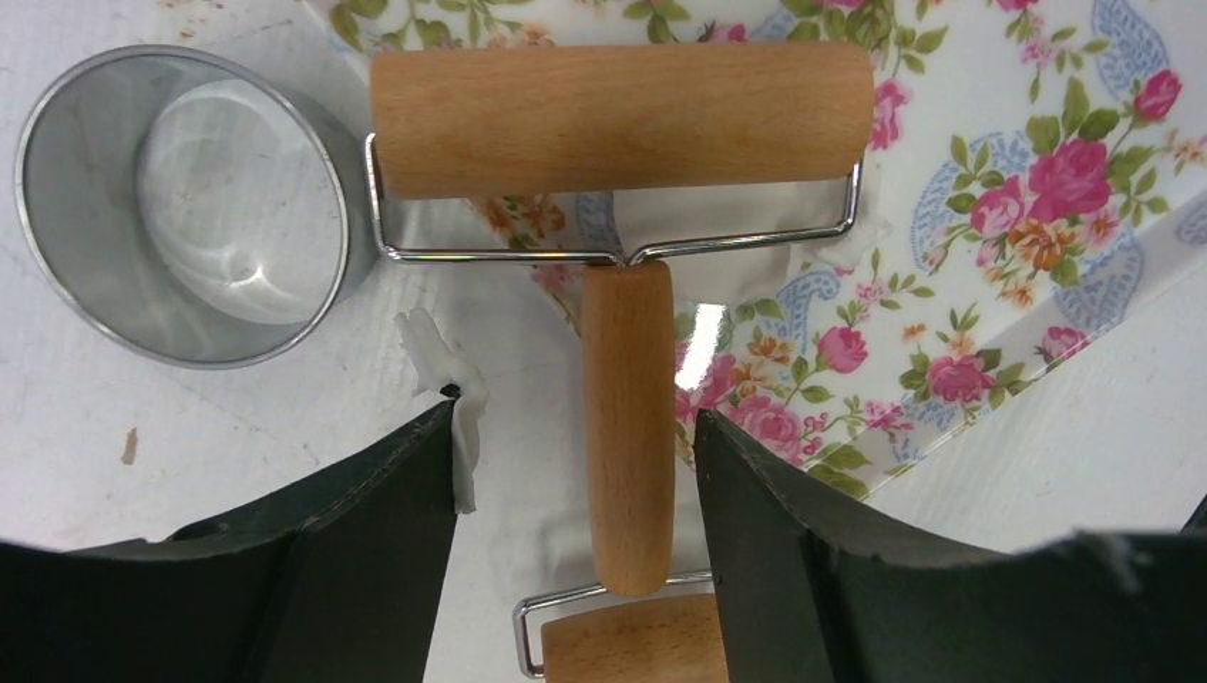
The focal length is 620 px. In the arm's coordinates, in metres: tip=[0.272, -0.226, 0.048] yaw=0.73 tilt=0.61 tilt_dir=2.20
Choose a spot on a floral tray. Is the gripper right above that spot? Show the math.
Floral tray: pixel (1036, 150)
Spot straight below the gripper: (578, 413)
Offset right in the picture ≈ 0.130 m
Offset up in the picture ≈ 0.065 m
Picture right, in the arm's axes = (cos(yaw), sin(yaw)) = (cos(0.73), sin(0.73)) = (0.745, 0.667)
Picture up, in the arm's axes = (-sin(yaw), cos(yaw)) = (-0.667, 0.745)
Move = offset right × picture right + offset up × picture up = 0.130 × (0.745, 0.667) + 0.065 × (-0.667, 0.745) = (0.053, 0.135) m
New position = tip + move = (0.272, -0.226) + (0.053, 0.135) = (0.325, -0.091) m
Length of the move = √(0.053² + 0.135²) = 0.145 m
Lined up (within 0.02 m)? 0.145 ≥ 0.02, so no
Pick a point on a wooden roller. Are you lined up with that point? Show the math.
Wooden roller: pixel (567, 120)
Spot straight below the gripper: (578, 413)
Offset right in the picture ≈ -0.002 m
Offset up in the picture ≈ 0.067 m
Picture right, in the arm's axes = (cos(yaw), sin(yaw)) = (cos(0.73), sin(0.73)) = (0.745, 0.667)
Picture up, in the arm's axes = (-sin(yaw), cos(yaw)) = (-0.667, 0.745)
Move = offset right × picture right + offset up × picture up = -0.002 × (0.745, 0.667) + 0.067 × (-0.667, 0.745) = (-0.046, 0.049) m
New position = tip + move = (0.272, -0.226) + (-0.046, 0.049) = (0.226, -0.177) m
Length of the move = √((-0.046)² + 0.049²) = 0.067 m
Lined up (within 0.02 m)? 0.067 ≥ 0.02, so no
